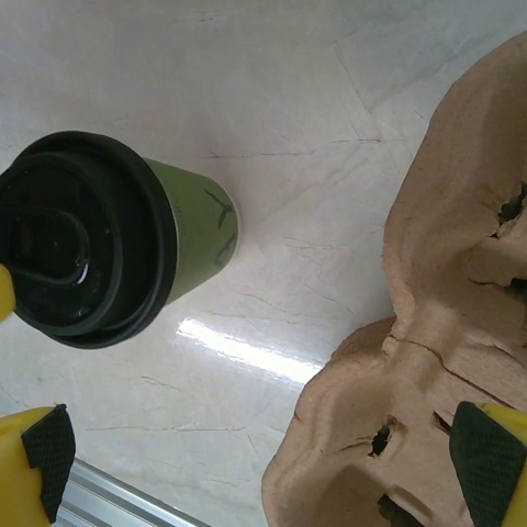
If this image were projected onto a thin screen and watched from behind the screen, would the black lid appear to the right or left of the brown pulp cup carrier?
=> Right
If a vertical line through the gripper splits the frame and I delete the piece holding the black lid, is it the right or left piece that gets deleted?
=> Left
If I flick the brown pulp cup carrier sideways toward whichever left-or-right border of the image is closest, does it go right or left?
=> Right
